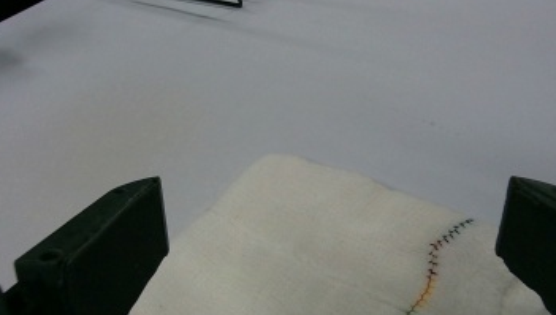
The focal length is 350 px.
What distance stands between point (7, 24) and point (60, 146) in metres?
0.39

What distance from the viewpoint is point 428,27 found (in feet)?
0.81

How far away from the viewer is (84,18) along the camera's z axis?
0.47m

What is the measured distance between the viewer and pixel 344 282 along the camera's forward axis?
14.1cm

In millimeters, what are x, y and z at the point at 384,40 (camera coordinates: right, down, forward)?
(79, -87, 251)

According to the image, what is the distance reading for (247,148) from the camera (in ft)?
0.70

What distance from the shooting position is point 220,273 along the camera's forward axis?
0.16 m

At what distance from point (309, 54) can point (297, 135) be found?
87mm

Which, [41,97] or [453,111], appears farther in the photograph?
[41,97]

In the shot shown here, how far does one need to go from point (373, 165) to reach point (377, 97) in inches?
2.16

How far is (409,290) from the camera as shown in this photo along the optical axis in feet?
0.42

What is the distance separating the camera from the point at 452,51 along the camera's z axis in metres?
0.22

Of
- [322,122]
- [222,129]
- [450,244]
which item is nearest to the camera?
[450,244]

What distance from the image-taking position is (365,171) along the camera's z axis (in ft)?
0.58

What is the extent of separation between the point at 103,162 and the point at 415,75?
21.8 cm

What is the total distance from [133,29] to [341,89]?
27.9 centimetres

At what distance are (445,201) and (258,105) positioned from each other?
137 mm

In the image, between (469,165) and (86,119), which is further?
(86,119)

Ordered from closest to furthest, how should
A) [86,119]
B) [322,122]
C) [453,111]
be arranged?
[453,111], [322,122], [86,119]

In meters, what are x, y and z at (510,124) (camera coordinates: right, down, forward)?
(0.121, -0.017, 0.171)

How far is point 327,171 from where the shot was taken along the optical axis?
7.27 inches

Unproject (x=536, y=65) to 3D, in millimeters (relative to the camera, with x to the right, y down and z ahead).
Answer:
(151, -54, 192)

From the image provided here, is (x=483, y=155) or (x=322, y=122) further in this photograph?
(x=322, y=122)
